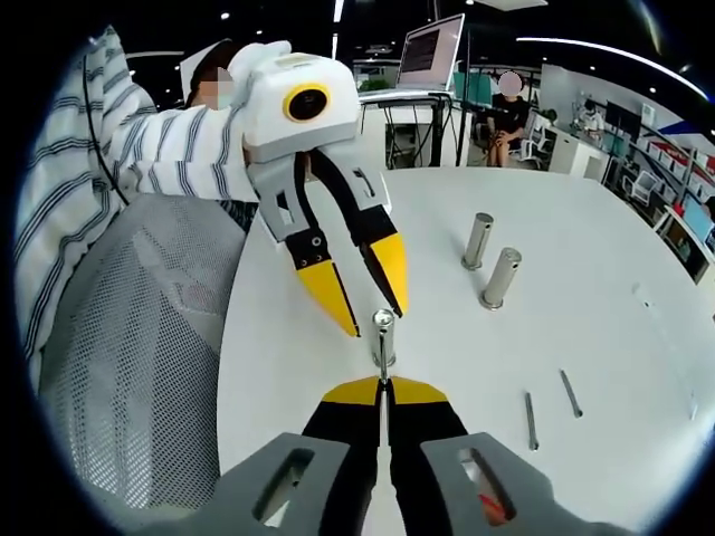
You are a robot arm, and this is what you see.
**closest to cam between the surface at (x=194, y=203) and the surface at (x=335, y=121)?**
surface at (x=335, y=121)

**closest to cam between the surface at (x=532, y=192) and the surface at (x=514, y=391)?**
surface at (x=514, y=391)

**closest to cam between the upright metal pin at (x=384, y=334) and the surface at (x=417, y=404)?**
surface at (x=417, y=404)

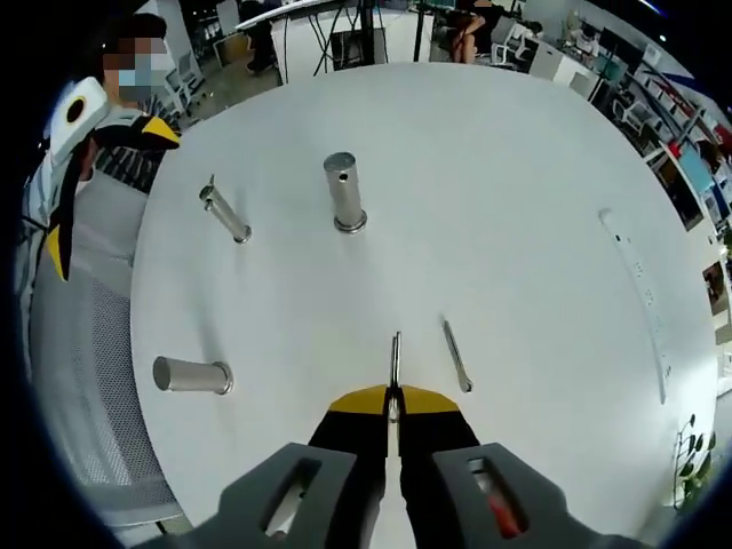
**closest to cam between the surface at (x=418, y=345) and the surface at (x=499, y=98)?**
surface at (x=418, y=345)

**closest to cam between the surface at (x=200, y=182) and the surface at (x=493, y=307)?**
surface at (x=493, y=307)

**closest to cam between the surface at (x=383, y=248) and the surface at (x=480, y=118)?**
surface at (x=383, y=248)

